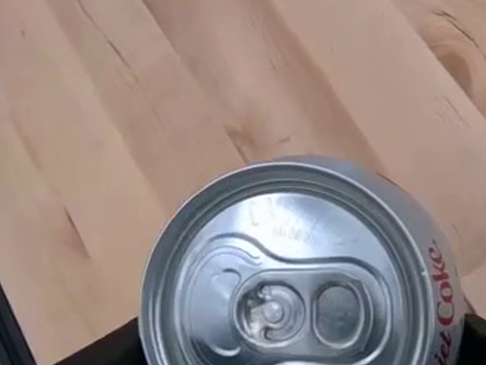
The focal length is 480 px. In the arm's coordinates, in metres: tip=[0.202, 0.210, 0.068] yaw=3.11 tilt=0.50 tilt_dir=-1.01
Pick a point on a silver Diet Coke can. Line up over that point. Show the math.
Silver Diet Coke can: pixel (300, 315)
Going straight down, the gripper lands at: (313, 331)
Error right in the image ≈ 0.004 m
Error up in the image ≈ 0.006 m
Image right, in the arm's axes = (cos(yaw), sin(yaw)) = (cos(3.11), sin(3.11)) = (-1.000, 0.032)
Image up, in the arm's axes = (-sin(yaw), cos(yaw)) = (-0.032, -1.000)
Move = error right · image right + error up · image up = 0.004 · (-1.000, 0.032) + 0.006 · (-0.032, -1.000) = (-0.004, -0.006) m
Goal = tip + move = (0.202, 0.210) + (-0.004, -0.006) = (0.198, 0.204) m
Distance to move = √((-0.004)² + (-0.006)²) = 0.007 m
Lined up already (within 0.02 m)? 0.007 < 0.02, so yes
